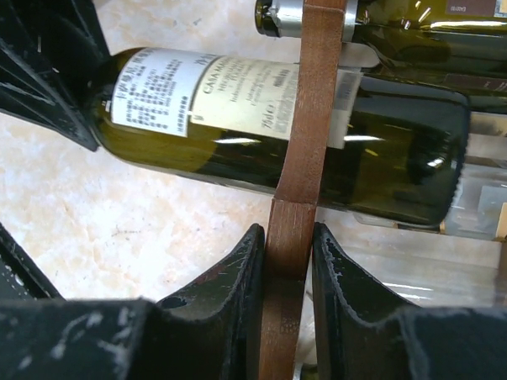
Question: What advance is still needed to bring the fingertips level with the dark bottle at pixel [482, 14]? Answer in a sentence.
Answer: The gripper's remaining advance to be level with the dark bottle at pixel [482, 14] is 0.131 m.

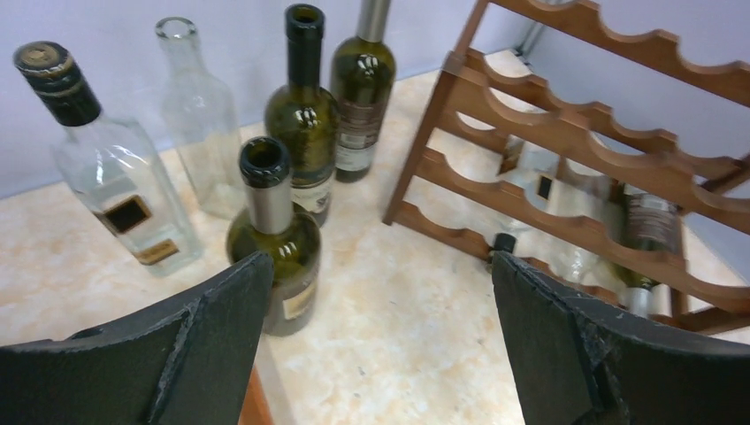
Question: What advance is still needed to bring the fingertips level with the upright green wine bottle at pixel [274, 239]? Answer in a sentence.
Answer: The gripper's remaining advance to be level with the upright green wine bottle at pixel [274, 239] is 0.078 m.

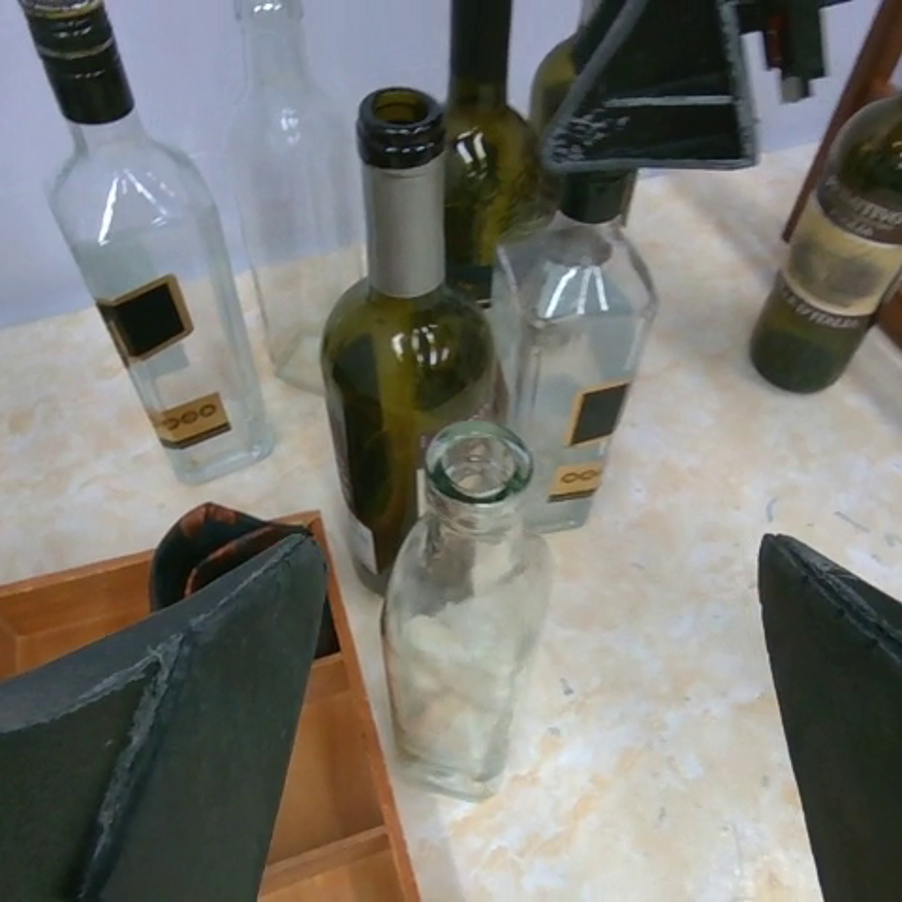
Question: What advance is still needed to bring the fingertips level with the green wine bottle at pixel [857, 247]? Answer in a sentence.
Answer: The gripper's remaining advance to be level with the green wine bottle at pixel [857, 247] is 0.327 m.

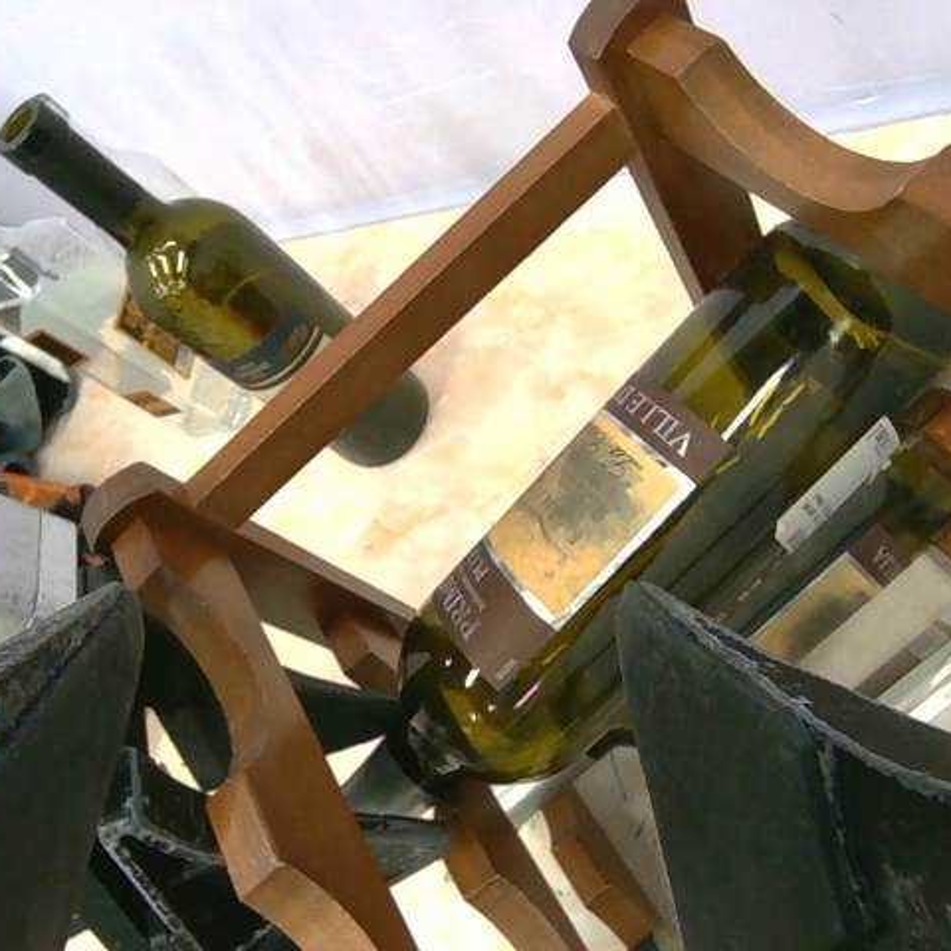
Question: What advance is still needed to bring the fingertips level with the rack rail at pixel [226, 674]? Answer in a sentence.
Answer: The gripper's remaining advance to be level with the rack rail at pixel [226, 674] is 0.035 m.

